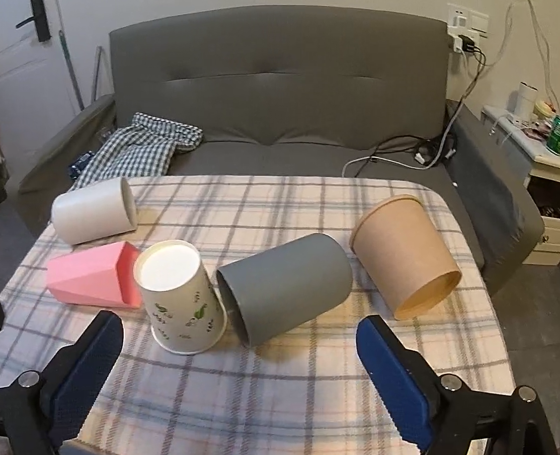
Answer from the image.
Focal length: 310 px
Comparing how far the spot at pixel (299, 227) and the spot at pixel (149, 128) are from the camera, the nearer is the spot at pixel (299, 227).
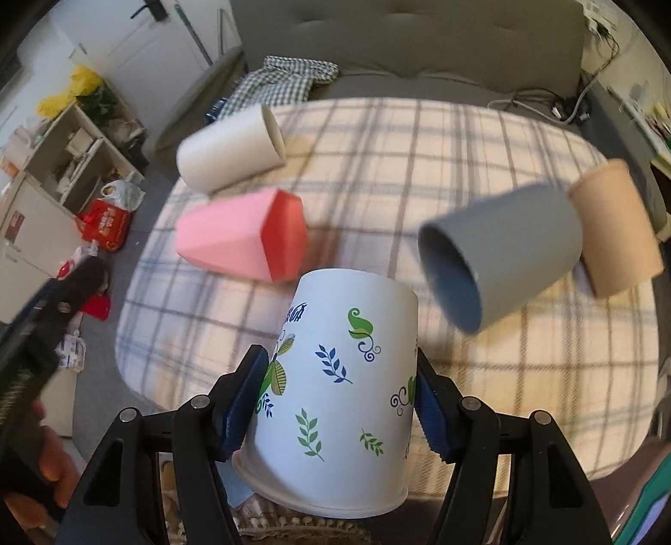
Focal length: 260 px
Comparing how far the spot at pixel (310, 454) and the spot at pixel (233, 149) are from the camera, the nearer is the spot at pixel (310, 454).
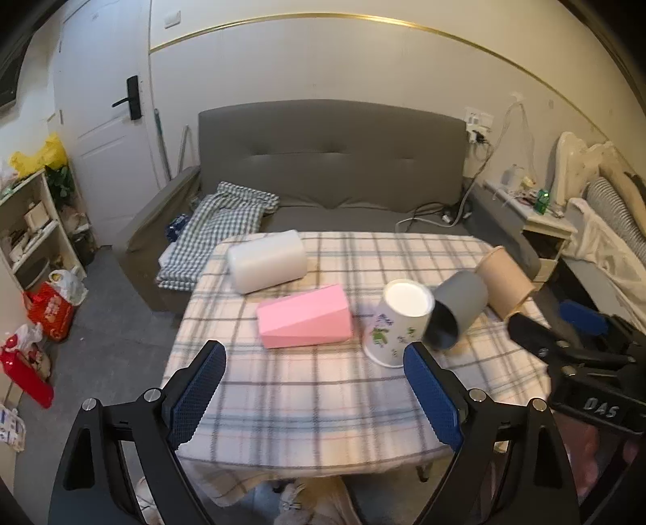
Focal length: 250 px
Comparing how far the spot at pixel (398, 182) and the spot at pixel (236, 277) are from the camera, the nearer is the spot at pixel (236, 277).
